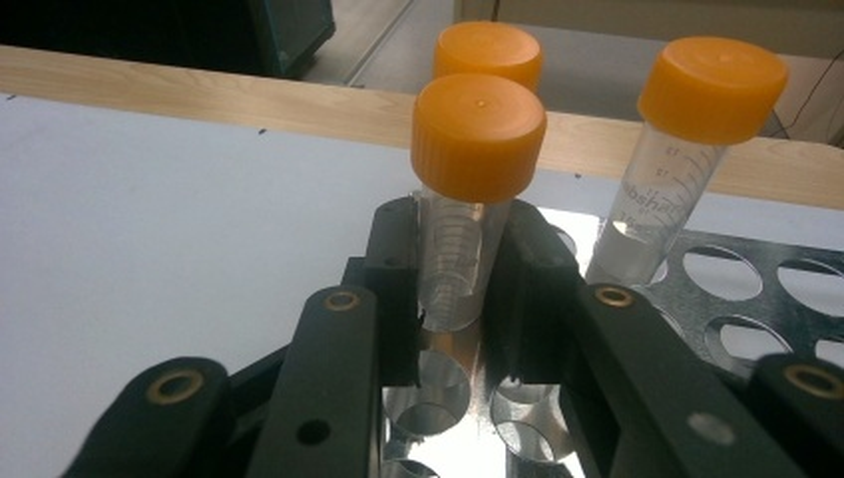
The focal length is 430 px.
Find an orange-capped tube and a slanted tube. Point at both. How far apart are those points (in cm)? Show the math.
Orange-capped tube: pixel (482, 46), depth ≈ 7.3 cm
Slanted tube: pixel (478, 114), depth ≈ 6.0 cm
Gap across the image ≈ 1.6 cm
Depth gap = 7.3 - 6.0 = 1.3 cm
Straight-line distance = √(gap across the image² + depth gap²) = √(1.6² + 1.3²) = 2.1 cm
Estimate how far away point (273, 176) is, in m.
0.253
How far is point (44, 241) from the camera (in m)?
0.217
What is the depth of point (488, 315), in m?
0.096
